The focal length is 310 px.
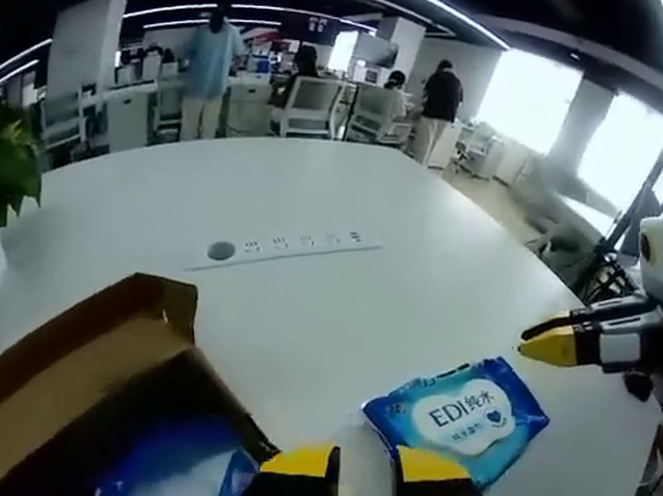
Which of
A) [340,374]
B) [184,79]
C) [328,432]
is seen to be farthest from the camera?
[184,79]

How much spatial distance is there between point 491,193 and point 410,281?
11.686ft

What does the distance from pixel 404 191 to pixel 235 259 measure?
1.549 ft

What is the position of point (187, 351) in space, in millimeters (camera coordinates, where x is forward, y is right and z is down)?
(173, -96, 62)

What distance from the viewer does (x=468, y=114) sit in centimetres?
405.7

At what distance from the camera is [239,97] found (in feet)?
7.883

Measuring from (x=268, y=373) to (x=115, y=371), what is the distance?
0.148m

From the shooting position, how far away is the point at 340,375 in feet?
0.913

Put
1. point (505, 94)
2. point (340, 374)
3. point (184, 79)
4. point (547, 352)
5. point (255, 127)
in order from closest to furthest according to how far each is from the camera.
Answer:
point (547, 352), point (340, 374), point (184, 79), point (255, 127), point (505, 94)

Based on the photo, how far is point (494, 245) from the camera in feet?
1.976

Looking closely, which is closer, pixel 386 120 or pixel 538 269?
pixel 538 269

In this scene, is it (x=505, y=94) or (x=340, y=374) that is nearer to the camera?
(x=340, y=374)

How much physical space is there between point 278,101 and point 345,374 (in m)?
2.489

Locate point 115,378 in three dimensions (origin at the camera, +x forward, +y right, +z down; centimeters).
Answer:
(14.5, -14.2, 7.3)

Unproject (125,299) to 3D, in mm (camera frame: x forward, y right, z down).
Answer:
(264, -219, 42)

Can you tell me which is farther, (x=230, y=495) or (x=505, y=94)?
(x=505, y=94)

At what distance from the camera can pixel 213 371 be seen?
16.5 centimetres

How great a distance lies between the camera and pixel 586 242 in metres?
1.440

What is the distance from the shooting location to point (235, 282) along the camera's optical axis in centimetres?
36.1

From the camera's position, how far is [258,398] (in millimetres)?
242

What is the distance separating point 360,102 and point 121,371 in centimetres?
321.1

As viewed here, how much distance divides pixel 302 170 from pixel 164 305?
53.3 cm

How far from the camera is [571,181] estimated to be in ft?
9.784
